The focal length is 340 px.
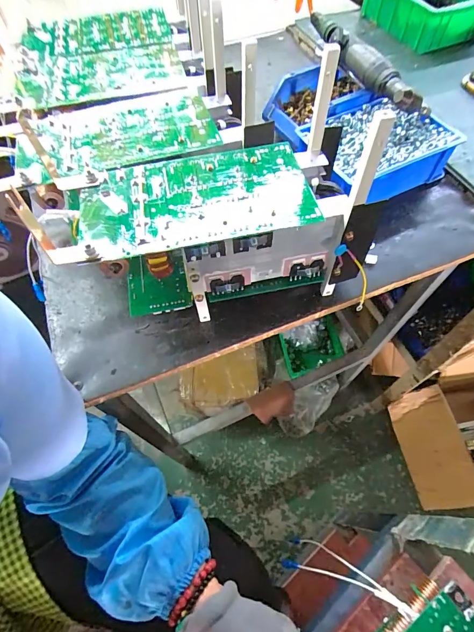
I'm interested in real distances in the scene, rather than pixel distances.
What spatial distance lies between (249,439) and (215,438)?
109 mm

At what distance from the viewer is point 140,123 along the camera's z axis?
1.297 feet

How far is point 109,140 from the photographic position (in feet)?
1.250

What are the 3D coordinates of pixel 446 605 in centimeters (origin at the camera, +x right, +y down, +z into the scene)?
(20.6, 28.5, 33.2)

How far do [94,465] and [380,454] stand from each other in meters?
0.941

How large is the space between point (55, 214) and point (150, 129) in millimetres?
151

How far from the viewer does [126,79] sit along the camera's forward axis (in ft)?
1.452

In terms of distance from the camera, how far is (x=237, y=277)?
0.367m

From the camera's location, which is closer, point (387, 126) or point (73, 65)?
point (387, 126)

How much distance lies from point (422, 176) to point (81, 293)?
1.662 feet

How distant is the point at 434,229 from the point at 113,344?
46.6 cm

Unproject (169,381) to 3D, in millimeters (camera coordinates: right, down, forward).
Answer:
(-230, 221, 1142)

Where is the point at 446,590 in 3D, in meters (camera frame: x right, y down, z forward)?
(0.210, 0.275, 0.338)

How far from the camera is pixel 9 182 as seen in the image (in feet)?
1.144

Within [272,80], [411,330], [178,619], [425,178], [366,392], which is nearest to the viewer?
[178,619]

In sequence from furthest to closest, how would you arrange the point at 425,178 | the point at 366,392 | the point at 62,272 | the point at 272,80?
the point at 366,392 > the point at 272,80 > the point at 425,178 > the point at 62,272

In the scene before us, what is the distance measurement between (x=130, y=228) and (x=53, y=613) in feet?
1.463

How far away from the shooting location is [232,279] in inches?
14.48

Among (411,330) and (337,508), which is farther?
(337,508)

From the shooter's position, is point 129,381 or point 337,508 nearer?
point 129,381

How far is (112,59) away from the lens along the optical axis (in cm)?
47.5

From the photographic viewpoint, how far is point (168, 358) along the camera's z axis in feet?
1.285

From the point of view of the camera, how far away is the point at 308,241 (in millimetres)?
349
